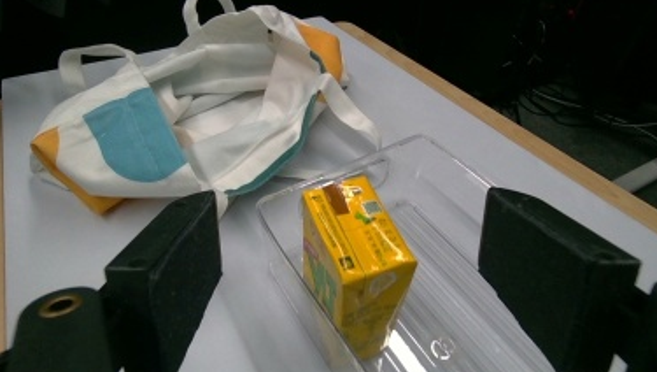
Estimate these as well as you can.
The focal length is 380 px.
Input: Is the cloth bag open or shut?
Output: Open
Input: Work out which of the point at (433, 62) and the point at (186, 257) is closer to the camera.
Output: point at (186, 257)
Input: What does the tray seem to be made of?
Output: It seems to be made of clear plastic.
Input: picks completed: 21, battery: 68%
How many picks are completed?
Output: 21 picks
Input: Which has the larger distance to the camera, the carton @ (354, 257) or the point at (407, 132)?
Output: point at (407, 132)
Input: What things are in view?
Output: A cloth tote bag, a yellow drink carton, a clear tray, a table, some cables and dark gripper jaws are in view.
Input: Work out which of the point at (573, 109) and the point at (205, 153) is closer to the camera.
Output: point at (205, 153)
